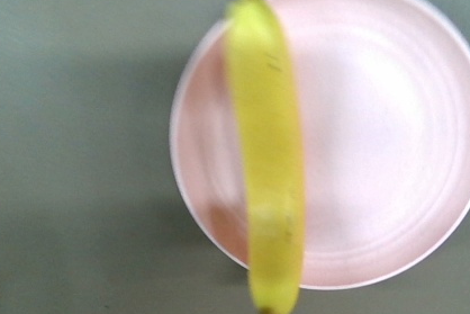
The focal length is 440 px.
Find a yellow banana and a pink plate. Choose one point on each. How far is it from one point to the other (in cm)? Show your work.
Yellow banana: at (259, 68), depth ≈ 25.6 cm
Pink plate: at (394, 93), depth ≈ 27.1 cm
Gap in the image plane ≈ 8.5 cm
Depth gap = 27.1 - 25.6 = 1.5 cm
Straight-line distance = √(gap in the image plane² + depth gap²) = √(8.5² + 1.5²) = 8.6 cm
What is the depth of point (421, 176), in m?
0.286
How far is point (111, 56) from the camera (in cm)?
29.5
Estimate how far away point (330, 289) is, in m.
0.340
